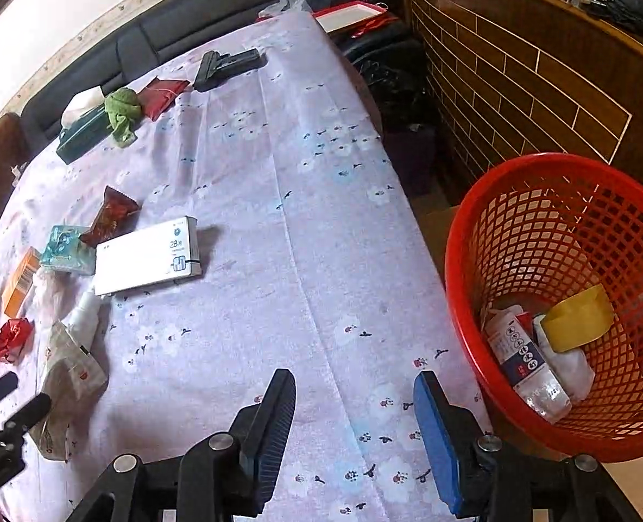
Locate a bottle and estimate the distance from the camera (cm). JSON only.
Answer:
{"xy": [522, 362], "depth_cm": 22.4}

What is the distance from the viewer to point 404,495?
0.473ft

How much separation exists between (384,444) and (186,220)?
223mm

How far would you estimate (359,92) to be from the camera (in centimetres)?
36.2

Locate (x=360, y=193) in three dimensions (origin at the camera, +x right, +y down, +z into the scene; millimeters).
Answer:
(30, -53, 257)

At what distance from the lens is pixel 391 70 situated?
0.908m

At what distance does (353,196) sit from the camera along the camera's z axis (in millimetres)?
257

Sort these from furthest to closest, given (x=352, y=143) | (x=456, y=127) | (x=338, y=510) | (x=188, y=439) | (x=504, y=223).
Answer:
1. (x=456, y=127)
2. (x=352, y=143)
3. (x=504, y=223)
4. (x=188, y=439)
5. (x=338, y=510)

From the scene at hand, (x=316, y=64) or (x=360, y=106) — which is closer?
(x=360, y=106)

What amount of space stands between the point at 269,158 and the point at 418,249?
0.173m

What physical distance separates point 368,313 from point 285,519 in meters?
0.139

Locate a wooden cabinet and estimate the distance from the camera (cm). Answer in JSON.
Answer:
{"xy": [549, 80], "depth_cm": 41.4}

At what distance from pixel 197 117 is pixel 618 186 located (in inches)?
18.87

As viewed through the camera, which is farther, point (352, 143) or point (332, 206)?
point (352, 143)

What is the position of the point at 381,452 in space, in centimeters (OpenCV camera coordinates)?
(3.2, 10.6, 16.0)

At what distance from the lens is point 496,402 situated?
0.129m

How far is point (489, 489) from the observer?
0.171ft

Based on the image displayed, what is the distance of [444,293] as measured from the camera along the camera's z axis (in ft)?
0.683

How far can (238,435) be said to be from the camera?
0.255 feet
